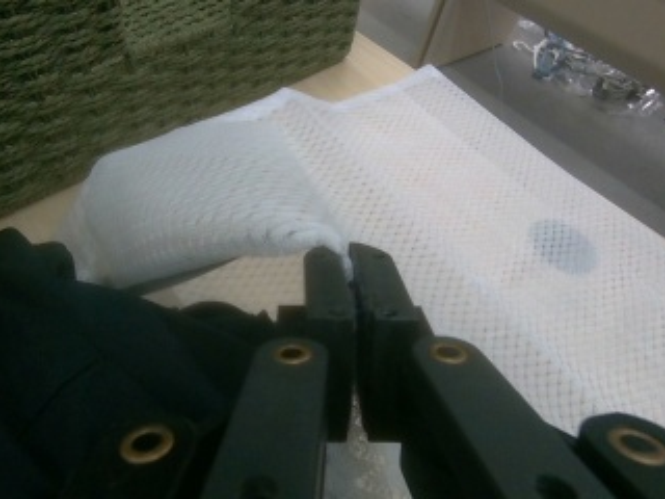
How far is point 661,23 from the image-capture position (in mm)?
991

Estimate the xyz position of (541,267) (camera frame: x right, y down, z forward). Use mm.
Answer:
(137, 12, 306)

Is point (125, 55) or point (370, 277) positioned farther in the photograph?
point (125, 55)

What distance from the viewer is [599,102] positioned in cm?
153.7

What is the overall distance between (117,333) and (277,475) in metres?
0.077

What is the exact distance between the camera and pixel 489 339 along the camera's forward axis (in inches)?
10.49

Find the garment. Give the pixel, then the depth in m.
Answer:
(19,344), 0.096 m

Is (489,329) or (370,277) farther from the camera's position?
(489,329)

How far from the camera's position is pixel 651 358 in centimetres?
27.9

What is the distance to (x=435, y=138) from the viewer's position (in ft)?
1.195

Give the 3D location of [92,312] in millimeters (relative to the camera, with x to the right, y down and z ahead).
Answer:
(-62, 16, 113)

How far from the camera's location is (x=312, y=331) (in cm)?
7.9

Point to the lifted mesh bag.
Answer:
[206, 196]

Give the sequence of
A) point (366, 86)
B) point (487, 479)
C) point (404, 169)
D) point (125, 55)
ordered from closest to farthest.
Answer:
point (487, 479)
point (125, 55)
point (404, 169)
point (366, 86)

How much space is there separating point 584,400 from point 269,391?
250 millimetres

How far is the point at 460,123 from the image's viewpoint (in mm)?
380

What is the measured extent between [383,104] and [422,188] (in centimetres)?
9.3

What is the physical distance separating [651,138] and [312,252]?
1.717m

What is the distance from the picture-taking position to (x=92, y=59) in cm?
23.8
